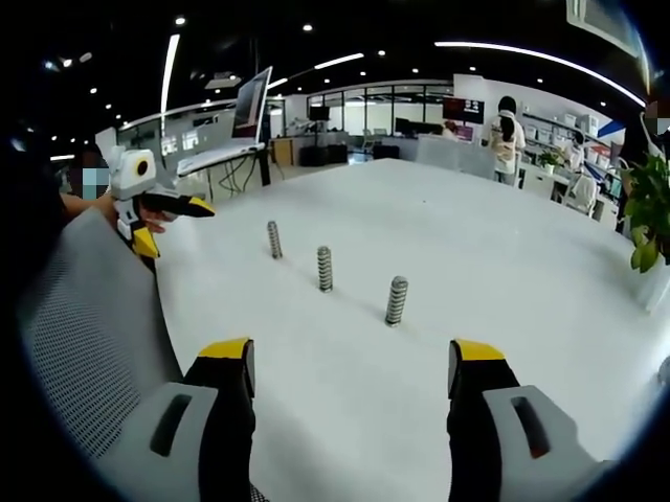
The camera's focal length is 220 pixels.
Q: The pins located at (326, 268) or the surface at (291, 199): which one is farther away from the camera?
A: The farther one is the surface at (291, 199).
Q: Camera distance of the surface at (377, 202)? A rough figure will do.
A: Approximately 0.55m.
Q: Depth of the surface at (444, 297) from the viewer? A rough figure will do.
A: 0.25m, roughly.
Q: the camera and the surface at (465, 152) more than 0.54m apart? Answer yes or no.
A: Yes.
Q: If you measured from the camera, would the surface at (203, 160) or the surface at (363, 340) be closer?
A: I'd say the surface at (363, 340).
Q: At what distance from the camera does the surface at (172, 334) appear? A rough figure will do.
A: It's 0.19m away.
